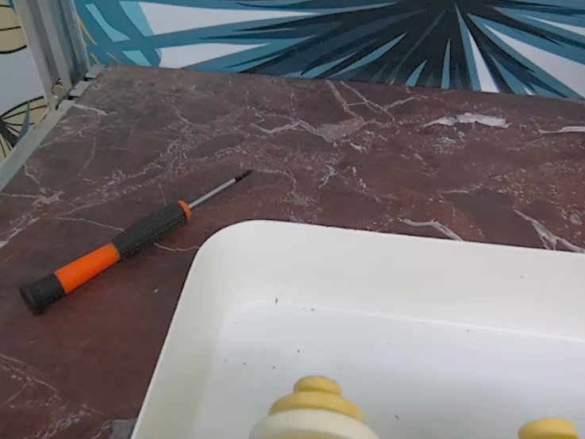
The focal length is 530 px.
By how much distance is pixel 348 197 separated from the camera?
0.319 meters

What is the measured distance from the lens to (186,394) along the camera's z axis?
21.0 centimetres

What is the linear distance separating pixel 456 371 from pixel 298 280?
79 millimetres

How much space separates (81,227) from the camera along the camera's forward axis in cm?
29.8

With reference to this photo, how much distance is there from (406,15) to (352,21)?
0.130 ft

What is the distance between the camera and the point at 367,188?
12.74 inches

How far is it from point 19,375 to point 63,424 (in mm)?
34

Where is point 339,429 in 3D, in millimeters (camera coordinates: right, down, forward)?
(11, 47, 124)

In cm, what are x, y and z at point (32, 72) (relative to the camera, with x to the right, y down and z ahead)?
(-22.4, -11.7, 45.8)

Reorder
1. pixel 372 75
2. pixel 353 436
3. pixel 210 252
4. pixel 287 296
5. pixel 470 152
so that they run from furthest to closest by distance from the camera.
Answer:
pixel 372 75, pixel 470 152, pixel 287 296, pixel 210 252, pixel 353 436

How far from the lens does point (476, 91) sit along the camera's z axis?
40.5cm

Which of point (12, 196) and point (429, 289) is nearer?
point (429, 289)

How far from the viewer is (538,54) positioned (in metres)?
0.417

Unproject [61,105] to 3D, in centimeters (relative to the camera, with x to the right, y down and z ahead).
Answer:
(-18.0, -8.1, 41.2)

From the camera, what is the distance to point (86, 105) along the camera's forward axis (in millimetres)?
392

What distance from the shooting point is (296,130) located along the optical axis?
14.53 inches

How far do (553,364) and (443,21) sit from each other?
26.8 centimetres

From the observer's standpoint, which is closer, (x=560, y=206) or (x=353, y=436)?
(x=353, y=436)

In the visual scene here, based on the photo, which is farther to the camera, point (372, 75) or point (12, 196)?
point (372, 75)

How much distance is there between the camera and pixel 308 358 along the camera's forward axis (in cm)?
23.3

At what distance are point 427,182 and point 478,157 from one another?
4.4 centimetres

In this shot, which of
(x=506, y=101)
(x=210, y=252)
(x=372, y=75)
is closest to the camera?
(x=210, y=252)

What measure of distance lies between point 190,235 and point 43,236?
0.083 meters
